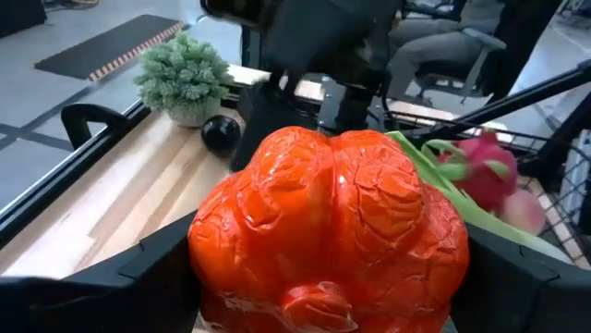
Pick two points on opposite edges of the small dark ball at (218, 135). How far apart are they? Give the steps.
Physical span ≈ 5.8 cm
Edge pixels: (210, 150), (229, 117)
Span in the image = √((229 - 210)² + (150 - 117)²) = 38 px
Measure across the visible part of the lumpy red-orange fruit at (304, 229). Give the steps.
Physical span ≈ 7.2 cm
Edge pixels: (188, 229), (465, 229)
Span in the image = 465 - 188 = 277 px
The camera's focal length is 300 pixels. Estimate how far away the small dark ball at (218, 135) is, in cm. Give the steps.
Depth = focal length · physical span / span in the image = 300 · 5.8 / 38 = 45.8 cm
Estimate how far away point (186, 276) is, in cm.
7.8
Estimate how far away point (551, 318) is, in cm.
5.7
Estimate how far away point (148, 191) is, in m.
0.413
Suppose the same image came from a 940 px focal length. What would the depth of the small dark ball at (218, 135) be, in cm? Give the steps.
Depth = focal length · physical span / span in the image = 940 · 5.8 / 38 = 143.5 cm
